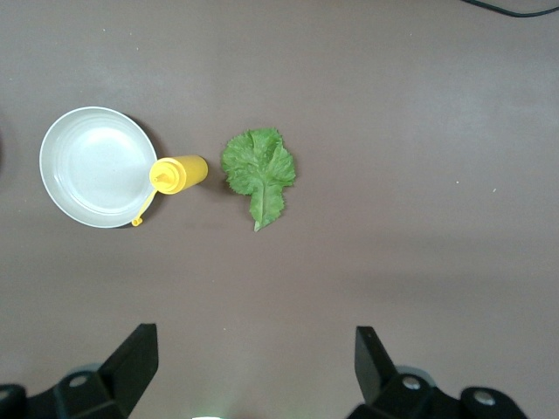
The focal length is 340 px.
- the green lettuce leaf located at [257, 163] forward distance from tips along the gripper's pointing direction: 40 cm
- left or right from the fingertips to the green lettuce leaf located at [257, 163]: left
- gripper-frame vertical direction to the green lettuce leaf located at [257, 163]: up
